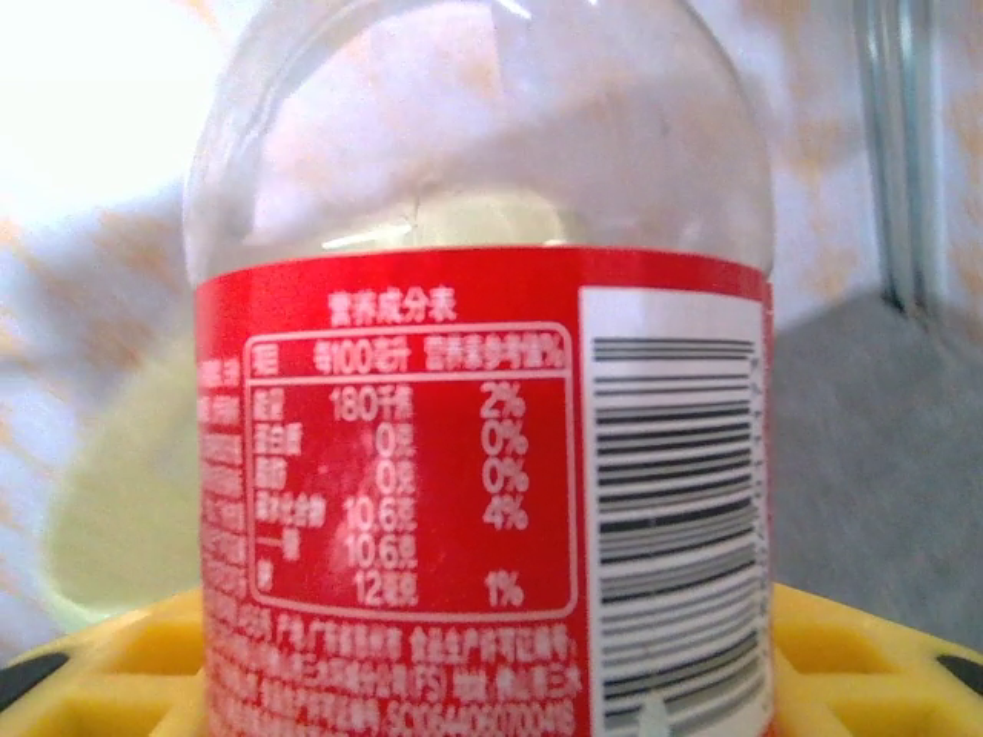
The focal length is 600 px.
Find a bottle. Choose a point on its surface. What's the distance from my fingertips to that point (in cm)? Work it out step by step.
Where the fingertips would meet: pixel (500, 589), depth ≈ 9.3 cm
Bottle: pixel (401, 536), depth ≈ 4.8 cm
Forward = object depth − fingertip depth = 4.8 − 9.3 = -4.5 cm
Right of the fingertips ≈ -0.8 cm
Down from the fingertips ≈ -2.1 cm
Straight-line distance = √(forward² + right² + down²) = √((-4.5)² + (-0.8)² + (-2.1)²) = 5.0 cm
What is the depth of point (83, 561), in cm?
24.1
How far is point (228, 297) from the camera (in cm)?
5.5
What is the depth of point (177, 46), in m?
0.384
